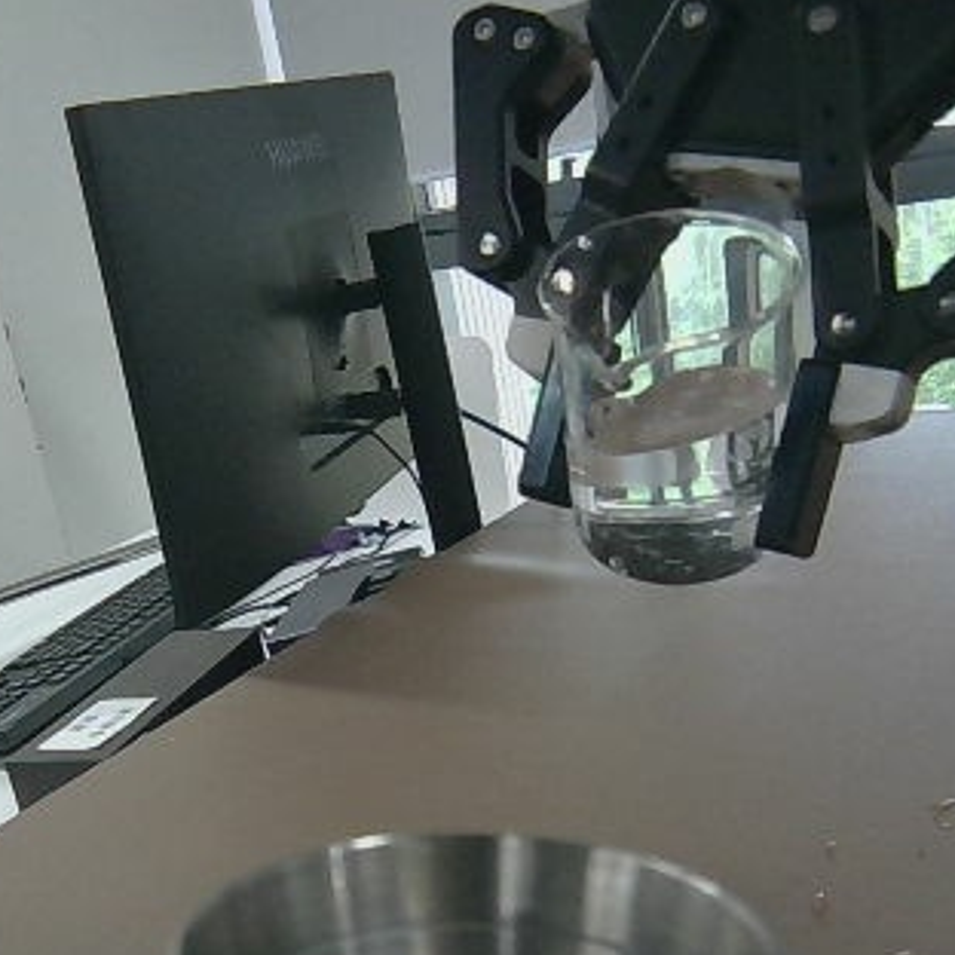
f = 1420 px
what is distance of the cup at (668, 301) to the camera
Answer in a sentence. I'd estimate 25.6 cm.
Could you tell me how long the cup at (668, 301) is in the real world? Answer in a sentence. I'd say 6.9 cm.
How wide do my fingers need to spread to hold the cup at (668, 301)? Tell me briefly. About 4.1 cm, judging by the image.
